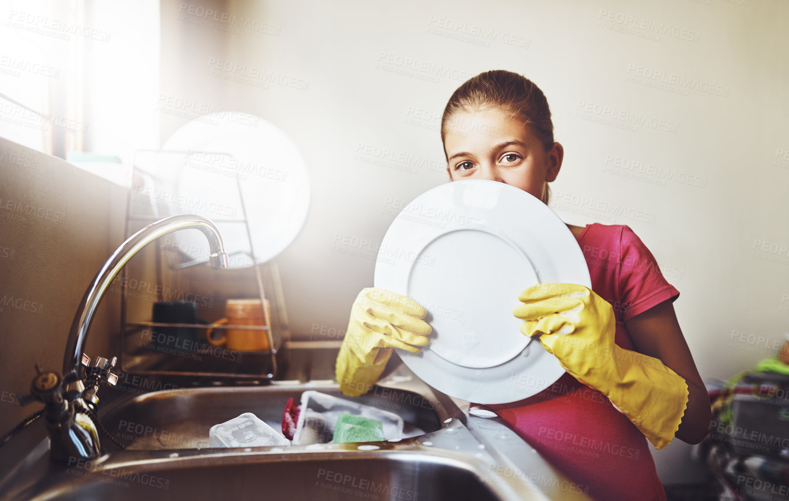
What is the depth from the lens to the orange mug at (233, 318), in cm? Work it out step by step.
Opposite edges: (206, 335), (268, 335)
Actual span across the line of sight ≈ 15.8 cm
Apparent span = 268 - 206 = 62 px
Focal length ≈ 390 px
Depth = focal length · actual span / apparent span = 390 · 15.8 / 62 = 99.4 cm
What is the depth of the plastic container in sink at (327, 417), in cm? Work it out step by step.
Opposite edges: (299, 413), (401, 439)
Actual span across the line of sight ≈ 22.5 cm
Apparent span = √((401 - 299)² + (439 - 413)²) = 105 px
Depth = focal length · actual span / apparent span = 390 · 22.5 / 105 = 83.6 cm
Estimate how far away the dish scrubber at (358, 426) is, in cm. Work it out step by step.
Opposite edges: (334, 431), (383, 431)
Actual span across the line of sight ≈ 9.3 cm
Apparent span = 383 - 334 = 49 px
Depth = focal length · actual span / apparent span = 390 · 9.3 / 49 = 74.0 cm
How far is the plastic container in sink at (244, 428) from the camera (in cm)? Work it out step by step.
Opposite edges: (209, 444), (289, 440)
Actual span across the line of sight ≈ 15.6 cm
Apparent span = √((289 - 209)² + (444 - 440)²) = 80 px
Depth = focal length · actual span / apparent span = 390 · 15.6 / 80 = 76.0 cm
